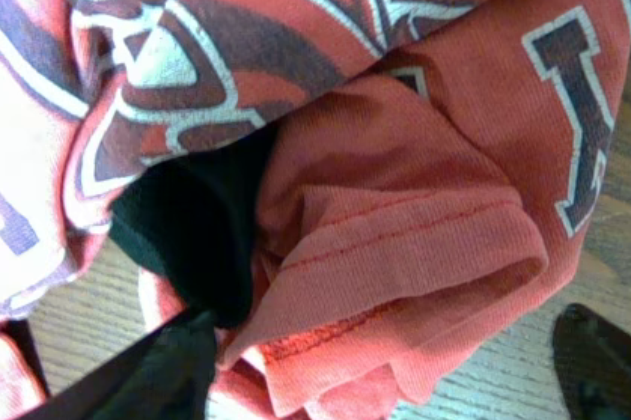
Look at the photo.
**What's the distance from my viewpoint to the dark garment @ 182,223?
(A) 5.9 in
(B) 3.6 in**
B

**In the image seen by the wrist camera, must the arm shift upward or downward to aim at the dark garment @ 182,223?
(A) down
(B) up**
B

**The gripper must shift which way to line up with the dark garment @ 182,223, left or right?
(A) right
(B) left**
B

